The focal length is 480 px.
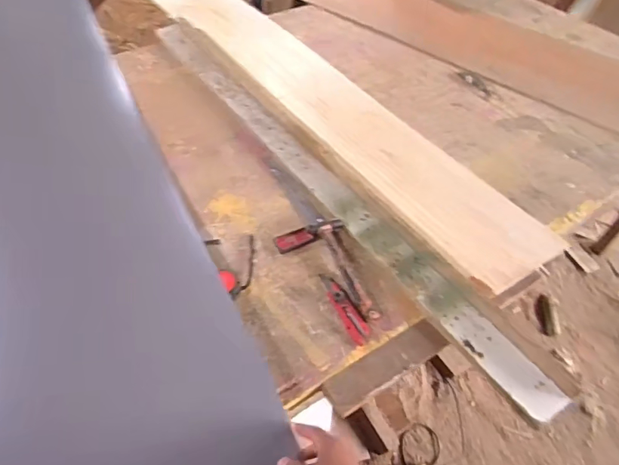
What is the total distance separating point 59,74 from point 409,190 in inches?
49.22

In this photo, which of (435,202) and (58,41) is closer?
(435,202)

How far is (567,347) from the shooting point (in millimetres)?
1828

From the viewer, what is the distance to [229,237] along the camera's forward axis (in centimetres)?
102.3

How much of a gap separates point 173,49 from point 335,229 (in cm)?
90.0

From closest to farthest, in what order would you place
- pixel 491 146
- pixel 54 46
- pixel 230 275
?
pixel 230 275 < pixel 491 146 < pixel 54 46

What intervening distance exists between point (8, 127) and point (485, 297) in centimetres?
146.4

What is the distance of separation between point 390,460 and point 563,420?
62.6 centimetres

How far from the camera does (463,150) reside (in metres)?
1.190

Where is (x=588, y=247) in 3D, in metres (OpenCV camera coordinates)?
(1.187, 0.063, 2.045)

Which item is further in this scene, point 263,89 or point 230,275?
point 263,89

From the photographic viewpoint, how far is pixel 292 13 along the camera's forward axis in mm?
1897

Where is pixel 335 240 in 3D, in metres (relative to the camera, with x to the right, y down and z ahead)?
(0.054, 0.016, 0.997)

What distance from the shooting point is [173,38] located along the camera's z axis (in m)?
1.559

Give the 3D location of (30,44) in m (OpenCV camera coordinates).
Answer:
(-0.939, -0.634, 1.618)

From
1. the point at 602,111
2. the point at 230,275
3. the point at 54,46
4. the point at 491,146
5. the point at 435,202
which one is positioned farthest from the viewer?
the point at 54,46

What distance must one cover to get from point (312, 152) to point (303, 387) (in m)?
0.598

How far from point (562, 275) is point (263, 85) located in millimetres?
1455

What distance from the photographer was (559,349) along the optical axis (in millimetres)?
1827

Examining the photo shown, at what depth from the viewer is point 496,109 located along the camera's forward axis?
137.3cm

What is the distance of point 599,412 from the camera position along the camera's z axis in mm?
1677

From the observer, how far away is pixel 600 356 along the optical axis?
5.970ft

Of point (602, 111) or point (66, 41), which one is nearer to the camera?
point (602, 111)
